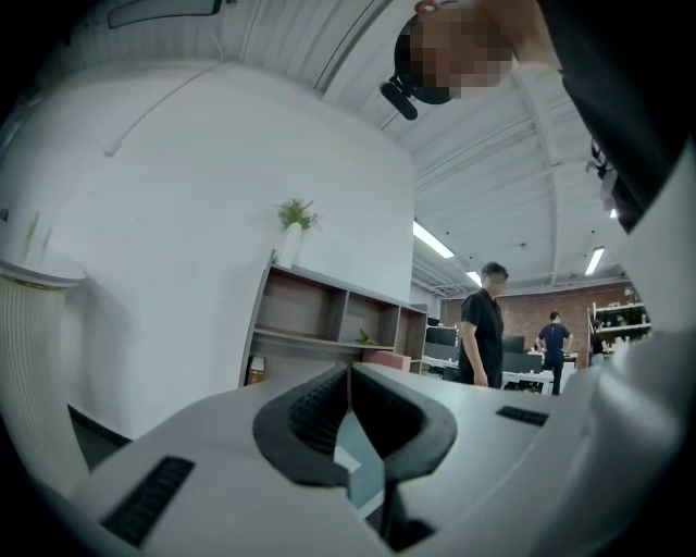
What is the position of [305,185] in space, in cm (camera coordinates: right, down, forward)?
(-21.3, -49.6, 76.4)

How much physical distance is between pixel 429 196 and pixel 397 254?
160.5 cm

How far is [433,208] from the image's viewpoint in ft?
7.164

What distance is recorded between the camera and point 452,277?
433.9 cm

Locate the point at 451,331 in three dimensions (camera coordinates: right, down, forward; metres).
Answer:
(1.775, 0.844, 2.420)

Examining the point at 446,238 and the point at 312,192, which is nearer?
the point at 312,192

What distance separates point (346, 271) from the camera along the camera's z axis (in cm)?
83.1

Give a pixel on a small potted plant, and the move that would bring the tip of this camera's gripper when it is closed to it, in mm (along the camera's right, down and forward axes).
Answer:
[293,218], offset (-226, -313, 519)

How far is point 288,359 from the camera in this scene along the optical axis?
622mm

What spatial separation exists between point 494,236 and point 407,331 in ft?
9.139

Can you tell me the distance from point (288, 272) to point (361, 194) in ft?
2.358

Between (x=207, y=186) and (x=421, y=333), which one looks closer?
(x=207, y=186)

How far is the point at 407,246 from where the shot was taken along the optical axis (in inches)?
44.19

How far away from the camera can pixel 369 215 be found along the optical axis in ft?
3.165

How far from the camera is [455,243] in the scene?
2.823 metres

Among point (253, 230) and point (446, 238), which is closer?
point (253, 230)

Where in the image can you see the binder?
(359, 457)

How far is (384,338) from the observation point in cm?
81.0

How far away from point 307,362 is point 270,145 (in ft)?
3.636
